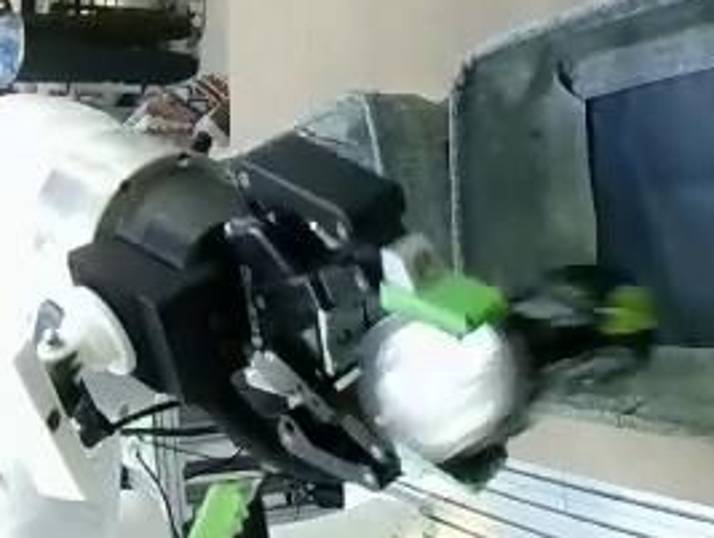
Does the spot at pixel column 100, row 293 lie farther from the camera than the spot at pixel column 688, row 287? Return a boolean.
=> false
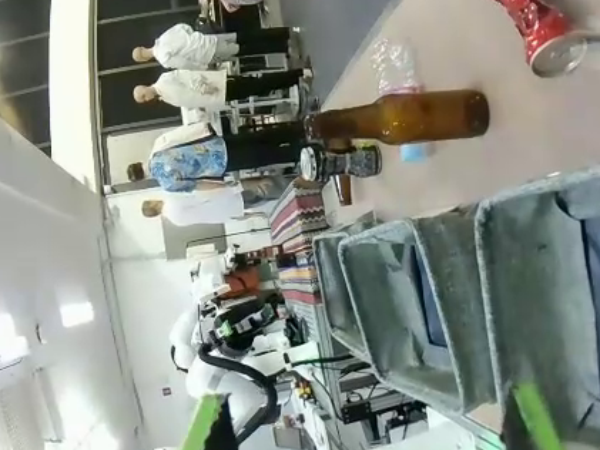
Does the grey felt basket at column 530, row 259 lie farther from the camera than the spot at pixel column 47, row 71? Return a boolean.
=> false
